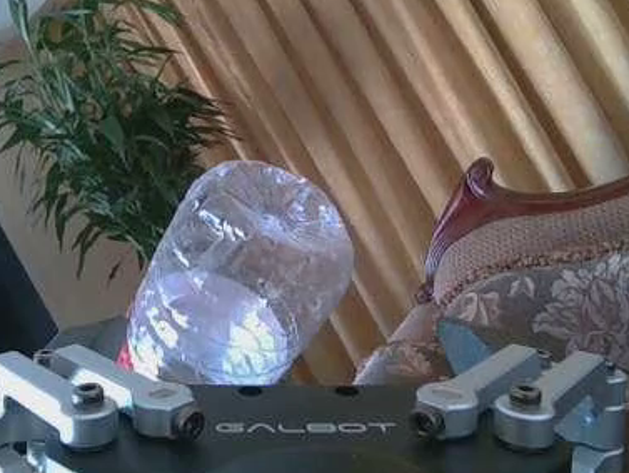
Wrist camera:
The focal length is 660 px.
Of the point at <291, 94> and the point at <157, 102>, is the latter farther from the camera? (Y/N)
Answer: N
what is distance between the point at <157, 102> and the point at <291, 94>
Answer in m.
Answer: Approximately 0.62 m
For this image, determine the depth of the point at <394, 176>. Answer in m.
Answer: Approximately 2.50 m
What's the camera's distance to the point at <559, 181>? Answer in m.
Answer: Approximately 2.20 m
